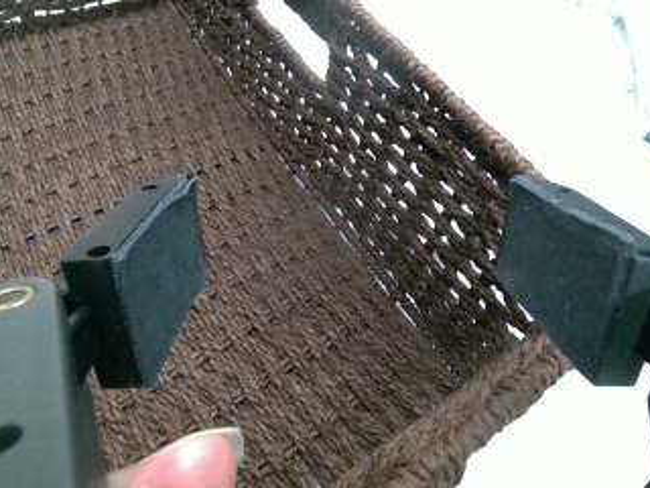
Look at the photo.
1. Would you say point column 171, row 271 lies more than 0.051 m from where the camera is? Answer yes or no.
Yes
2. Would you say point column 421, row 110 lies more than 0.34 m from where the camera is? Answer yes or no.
No
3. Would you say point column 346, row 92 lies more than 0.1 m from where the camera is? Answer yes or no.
Yes
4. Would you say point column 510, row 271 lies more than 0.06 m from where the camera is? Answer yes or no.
Yes
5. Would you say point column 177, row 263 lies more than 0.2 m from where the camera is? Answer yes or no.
No
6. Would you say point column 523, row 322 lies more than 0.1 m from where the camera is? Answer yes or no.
Yes
